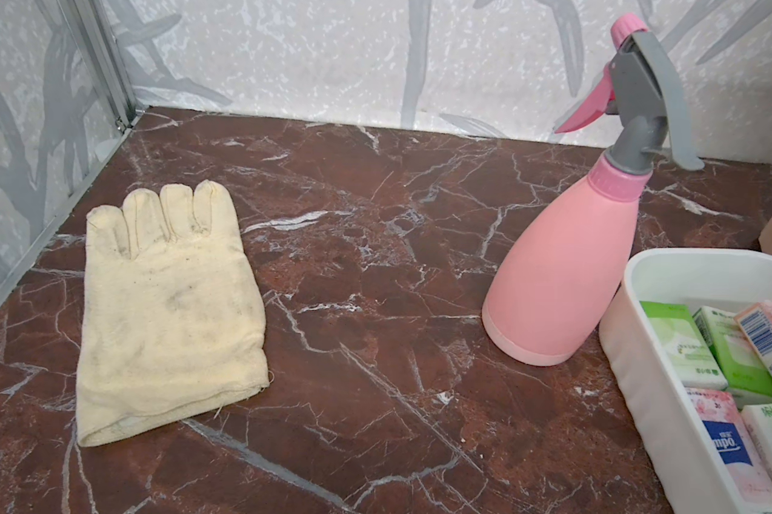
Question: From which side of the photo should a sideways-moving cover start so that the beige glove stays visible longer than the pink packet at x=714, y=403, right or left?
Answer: Right.

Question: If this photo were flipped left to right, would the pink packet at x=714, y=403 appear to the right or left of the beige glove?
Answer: Left.

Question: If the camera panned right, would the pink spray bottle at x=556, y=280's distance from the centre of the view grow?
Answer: No.

